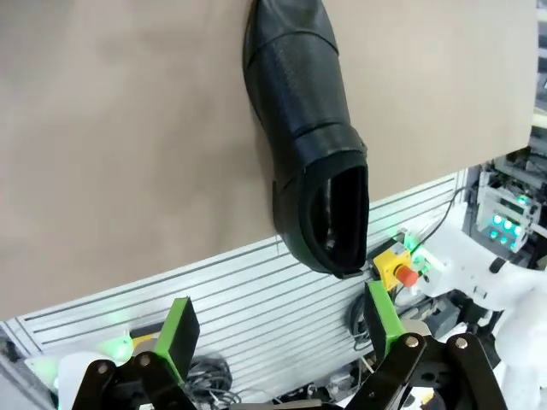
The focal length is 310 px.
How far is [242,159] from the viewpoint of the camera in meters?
0.285

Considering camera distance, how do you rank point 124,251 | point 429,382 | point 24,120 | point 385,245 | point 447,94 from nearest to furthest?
1. point 429,382
2. point 24,120
3. point 124,251
4. point 447,94
5. point 385,245

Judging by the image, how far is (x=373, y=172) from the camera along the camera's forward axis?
0.360m

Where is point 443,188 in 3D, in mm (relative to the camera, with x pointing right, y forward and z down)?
(396, 658, -51)

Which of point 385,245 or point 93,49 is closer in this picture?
point 93,49

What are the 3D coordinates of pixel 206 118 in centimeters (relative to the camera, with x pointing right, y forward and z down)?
(-5.9, 25.5, -7.9)

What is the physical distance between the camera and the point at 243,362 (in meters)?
0.625

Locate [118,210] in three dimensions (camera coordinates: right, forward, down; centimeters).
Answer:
(-14.1, 25.5, 0.0)

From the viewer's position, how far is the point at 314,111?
0.218 m

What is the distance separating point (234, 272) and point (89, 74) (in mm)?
385

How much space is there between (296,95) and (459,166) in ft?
1.170

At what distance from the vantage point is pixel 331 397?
838 mm

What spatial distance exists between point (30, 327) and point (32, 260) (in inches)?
11.30

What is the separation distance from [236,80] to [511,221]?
8.938 ft

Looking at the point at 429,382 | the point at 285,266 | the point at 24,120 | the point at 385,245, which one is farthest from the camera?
the point at 385,245

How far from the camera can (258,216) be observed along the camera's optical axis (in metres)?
0.319

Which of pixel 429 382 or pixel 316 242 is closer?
pixel 429 382

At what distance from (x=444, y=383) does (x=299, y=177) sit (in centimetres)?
16.7

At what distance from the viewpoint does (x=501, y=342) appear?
43.0 centimetres

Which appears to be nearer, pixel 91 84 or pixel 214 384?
pixel 91 84

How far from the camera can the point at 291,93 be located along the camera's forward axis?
219mm

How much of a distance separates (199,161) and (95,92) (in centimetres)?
11.0

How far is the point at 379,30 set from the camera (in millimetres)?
282
